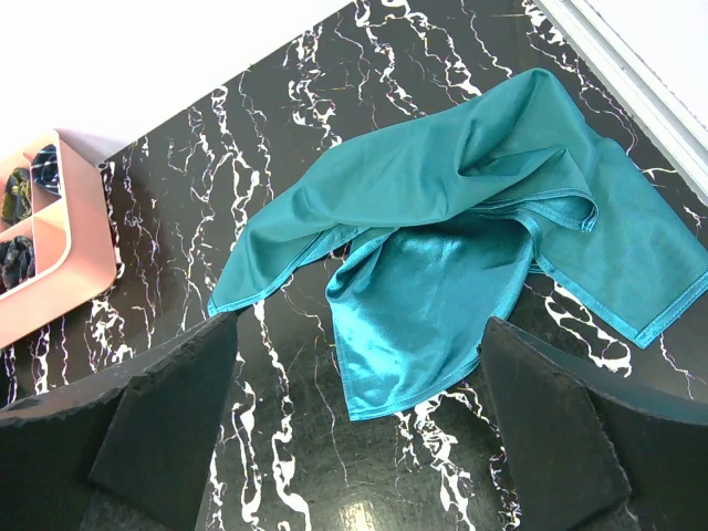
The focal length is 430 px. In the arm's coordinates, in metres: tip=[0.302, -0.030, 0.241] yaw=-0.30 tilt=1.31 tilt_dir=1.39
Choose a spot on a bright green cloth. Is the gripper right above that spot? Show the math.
Bright green cloth: at (485, 190)
Going straight down, the gripper lands at: (468, 400)
Gap right in the image ≈ 0.038 m
Gap up in the image ≈ 0.155 m
Image right, in the arm's axes = (cos(yaw), sin(yaw)) = (cos(-0.30), sin(-0.30)) = (0.955, -0.296)
Image up, in the arm's axes = (-sin(yaw), cos(yaw)) = (0.296, 0.955)
Move = gap right * image right + gap up * image up = 0.038 * (0.955, -0.296) + 0.155 * (0.296, 0.955) = (0.082, 0.137) m
Target = tip + move = (0.302, -0.030) + (0.082, 0.137) = (0.384, 0.107) m
Length of the move = sqrt(0.082^2 + 0.137^2) = 0.160 m
Lined up (within 0.02 m)? 0.160 >= 0.02, so no
